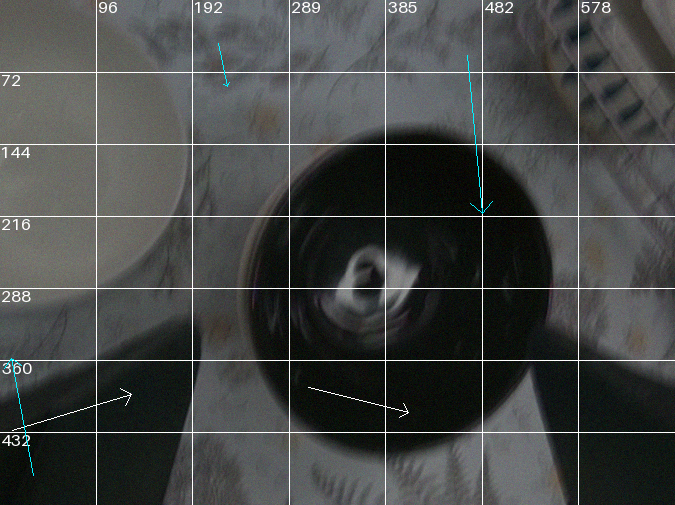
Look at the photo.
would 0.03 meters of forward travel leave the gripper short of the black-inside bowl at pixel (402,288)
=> yes
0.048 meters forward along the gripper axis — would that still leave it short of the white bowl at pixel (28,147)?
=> yes
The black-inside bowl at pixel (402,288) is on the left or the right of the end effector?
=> right
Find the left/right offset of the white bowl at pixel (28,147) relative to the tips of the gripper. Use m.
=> left 0.149 meters
